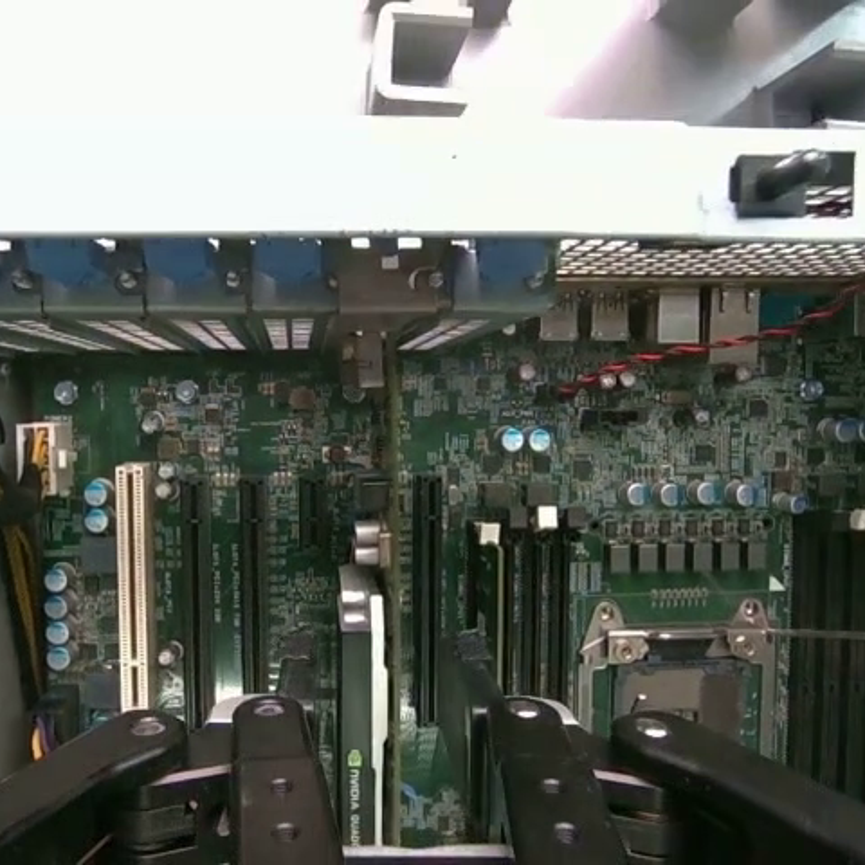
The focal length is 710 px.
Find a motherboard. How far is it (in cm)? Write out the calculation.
Position in the image: (600, 527)
Edge pixels: (47, 610), (792, 560)
Apparent size = √((792 − 47)² + (610 − 560)²) = 747 px
Actual size ≈ 27.2 cm
Depth = focal length × actual size ÷ apparent size = 710 × 27.2 ÷ 747 = 25.9 cm
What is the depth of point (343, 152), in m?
0.101
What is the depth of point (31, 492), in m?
0.198
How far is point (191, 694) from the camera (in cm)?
25.2
